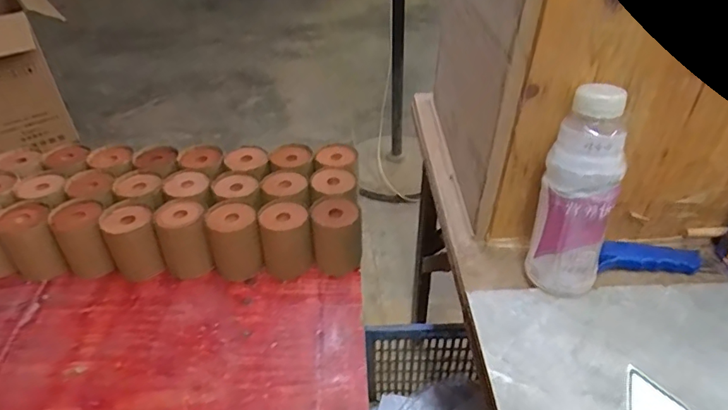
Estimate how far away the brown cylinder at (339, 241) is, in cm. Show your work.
Endpoints: (333, 197), (342, 276)
True size ~ 13.9 cm
Apparent size = sqrt((342 - 333)**2 + (276 - 197)**2) = 80 px
Focal length ~ 500 px
Distance from the camera = focal length * true size / apparent size = 500 * 13.9 / 80 = 86.9 cm
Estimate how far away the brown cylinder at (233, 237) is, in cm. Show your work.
Endpoints: (227, 202), (239, 281)
True size ~ 13.9 cm
Apparent size = sqrt((239 - 227)**2 + (281 - 202)**2) = 80 px
Distance from the camera = focal length * true size / apparent size = 500 * 13.9 / 80 = 86.9 cm
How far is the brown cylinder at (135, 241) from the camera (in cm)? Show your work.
Endpoints: (120, 202), (148, 279)
True size ~ 14.1 cm
Apparent size = sqrt((148 - 120)**2 + (279 - 202)**2) = 82 px
Distance from the camera = focal length * true size / apparent size = 500 * 14.1 / 82 = 86.0 cm
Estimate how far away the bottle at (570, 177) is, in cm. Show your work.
Endpoints: (608, 83), (549, 293)
True size ~ 20.0 cm
Apparent size = sqrt((608 - 549)**2 + (293 - 83)**2) = 218 px
Distance from the camera = focal length * true size / apparent size = 500 * 20.0 / 218 = 45.9 cm
